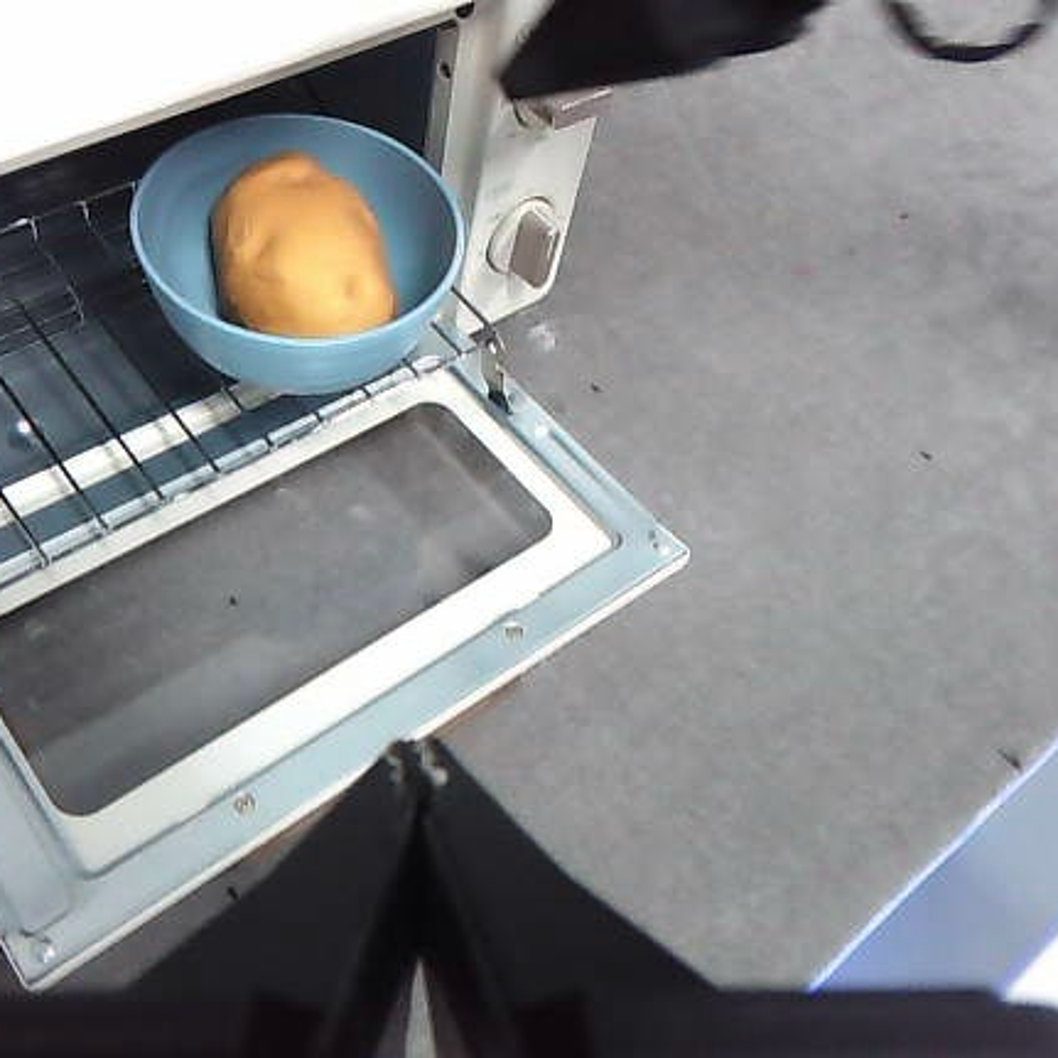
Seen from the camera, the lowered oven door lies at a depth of 18 inches.
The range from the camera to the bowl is 16 inches.
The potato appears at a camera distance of 15 inches.
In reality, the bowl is 5 inches wide.
